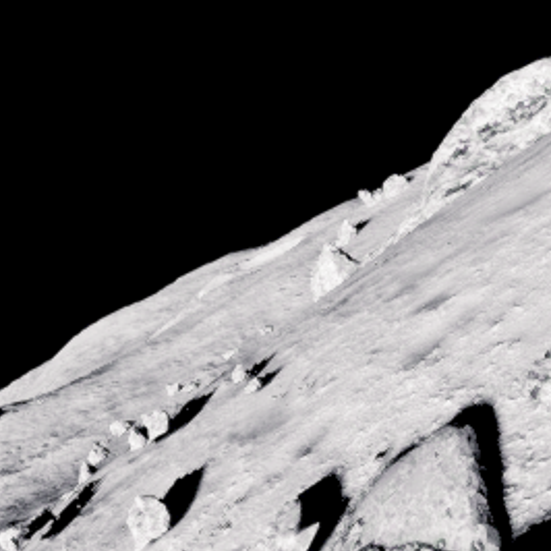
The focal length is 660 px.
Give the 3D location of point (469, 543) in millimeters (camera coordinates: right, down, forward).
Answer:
(1070, 1456, 3607)

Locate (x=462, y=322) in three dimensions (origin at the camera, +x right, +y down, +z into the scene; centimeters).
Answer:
(185, 46, 634)

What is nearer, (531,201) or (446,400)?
(446,400)

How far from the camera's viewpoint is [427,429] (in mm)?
5233

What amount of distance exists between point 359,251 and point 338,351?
63.9m

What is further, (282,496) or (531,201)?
(531,201)

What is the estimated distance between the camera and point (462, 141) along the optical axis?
15.7 meters

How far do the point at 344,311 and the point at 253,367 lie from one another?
193 cm

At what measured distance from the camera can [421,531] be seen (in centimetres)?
381

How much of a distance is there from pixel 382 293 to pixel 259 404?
7.02 feet

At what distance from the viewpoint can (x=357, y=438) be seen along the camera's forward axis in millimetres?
5986

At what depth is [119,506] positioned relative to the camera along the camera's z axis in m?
9.10

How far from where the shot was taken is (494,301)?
6.23 m

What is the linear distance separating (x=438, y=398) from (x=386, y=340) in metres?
1.88

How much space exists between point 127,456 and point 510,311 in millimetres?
7759

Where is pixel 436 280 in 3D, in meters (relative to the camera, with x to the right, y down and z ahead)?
(1.97, 0.06, 7.91)

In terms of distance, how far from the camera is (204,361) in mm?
67429

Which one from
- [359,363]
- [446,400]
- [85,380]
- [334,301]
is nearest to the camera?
[446,400]

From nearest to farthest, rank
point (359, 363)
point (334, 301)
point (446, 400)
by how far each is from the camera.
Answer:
point (446, 400)
point (359, 363)
point (334, 301)

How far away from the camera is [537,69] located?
15.1 m

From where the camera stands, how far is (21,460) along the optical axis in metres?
70.4

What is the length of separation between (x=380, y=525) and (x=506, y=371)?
168 cm

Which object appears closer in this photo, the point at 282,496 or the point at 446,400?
the point at 446,400
